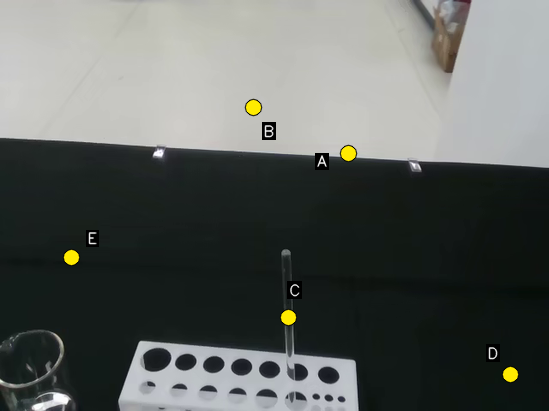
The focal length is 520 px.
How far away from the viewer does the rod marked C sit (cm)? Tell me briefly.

I'd say 48.4 centimetres.

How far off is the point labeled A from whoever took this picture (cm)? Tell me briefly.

It's 231.7 centimetres away.

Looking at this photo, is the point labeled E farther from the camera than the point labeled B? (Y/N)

N.

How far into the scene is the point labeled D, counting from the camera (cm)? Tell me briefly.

Roughly 64.5 centimetres from the viewpoint.

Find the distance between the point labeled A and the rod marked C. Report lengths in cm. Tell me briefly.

Roughly 188.9 centimetres.

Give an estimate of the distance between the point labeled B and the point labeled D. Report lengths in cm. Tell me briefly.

I'd say 213.3 centimetres.

